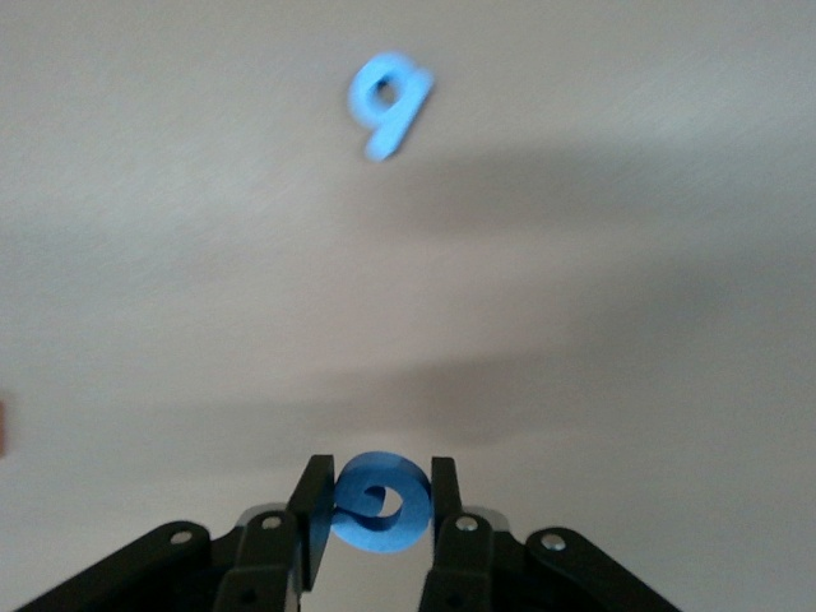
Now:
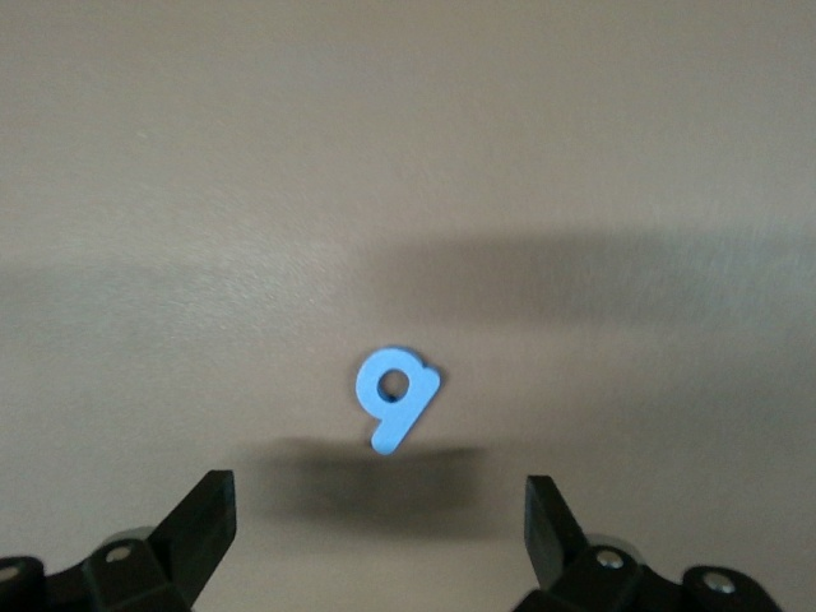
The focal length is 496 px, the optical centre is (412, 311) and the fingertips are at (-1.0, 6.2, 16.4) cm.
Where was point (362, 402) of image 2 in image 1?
[356, 116]
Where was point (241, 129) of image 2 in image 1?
out of view
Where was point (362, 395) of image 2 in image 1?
[356, 109]
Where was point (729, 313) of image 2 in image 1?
out of view
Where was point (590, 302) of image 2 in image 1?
out of view
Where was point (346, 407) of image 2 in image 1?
[342, 123]
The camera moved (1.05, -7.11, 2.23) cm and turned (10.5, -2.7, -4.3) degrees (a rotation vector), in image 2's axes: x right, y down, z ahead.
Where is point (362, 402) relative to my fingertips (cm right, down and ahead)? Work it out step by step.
Match in image 1: (356, 116)
Lens distortion: small
Without the rotation = (356, 116) rotated by (-10.5, 2.7, 4.3) degrees = (393, 213)
Parallax in y = 213 - 402 = -189 px
Pixels from centre = 213 - 311 = -98 px
Depth = (focal length * move down - pixels from centre * move ahead) / parallax = (496 * (-7.11) - (-98) * 2.23) / (-189) = (-3526.56 - (-218.54)) / (-189) = -3308.02 / (-189) = 17.5 cm
Right of the camera = (x - centre x) * depth / focal length = (362 - 412) * 17.5 / 496 = -1.8 cm
Down from the camera = (y - centre y) * depth / focal length = (402 - 311) * 17.5 / 496 = 3.2 cm
Offset = (right, down, depth) - fingertips = (-1.8, 3.2, 17.5) - (-1.0, 6.2, 16.4) = (-0.8, -3.0, 1.1) cm
Between the fingers? no
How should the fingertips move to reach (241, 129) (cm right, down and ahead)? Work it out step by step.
Match in image 1: out of view, so can't triangulate
Depth ~ 17.0 cm
Right of the camera = (x - centre x) * depth / focal length = (241 - 412) * 17.0 / 496 = -5.9 cm
Down from the camera = (y - centre y) * depth / focal length = (129 - 311) * 17.0 / 496 = -6.2 cm
Offset = (right, down, depth) - fingertips = (-5.9, -6.2, 17.0) - (-1.0, 6.2, 16.4) = (-4.9, -12.4, 0.6) cm
Between the fingers? no
